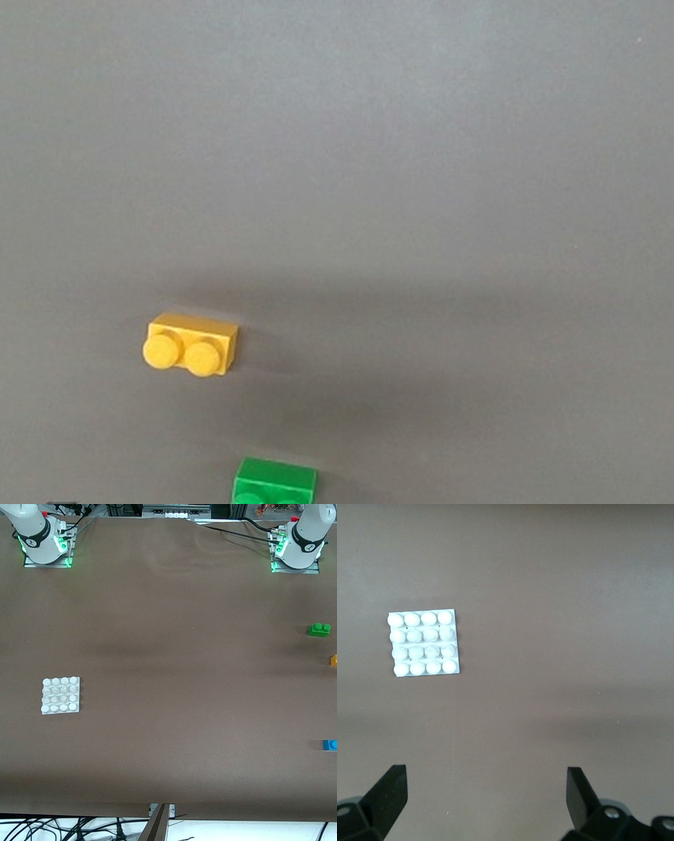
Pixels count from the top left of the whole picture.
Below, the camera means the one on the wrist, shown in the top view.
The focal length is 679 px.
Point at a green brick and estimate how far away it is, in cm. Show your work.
Location: (273, 495)
Edges: (232, 489), (312, 502)
Size in pixels = sqrt((312 - 232)**2 + (502 - 489)**2) = 81 px
Real size ~ 6.4 cm
Distance from the camera = focal length * real size / size in pixels = 679 * 6.4 / 81 = 53.6 cm
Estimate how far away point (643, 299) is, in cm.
52.8
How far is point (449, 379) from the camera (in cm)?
54.7
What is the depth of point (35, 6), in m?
0.511
